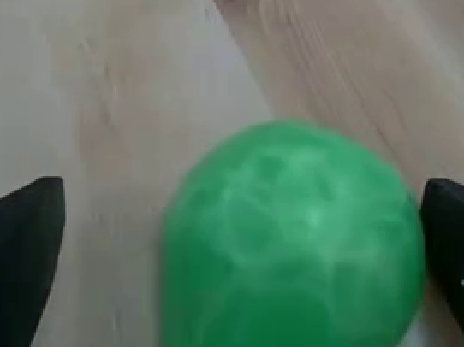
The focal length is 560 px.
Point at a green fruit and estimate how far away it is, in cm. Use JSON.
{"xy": [293, 257], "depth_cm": 8.8}
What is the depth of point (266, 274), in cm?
8.8
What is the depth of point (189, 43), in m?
0.138
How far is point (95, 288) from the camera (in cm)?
10.9
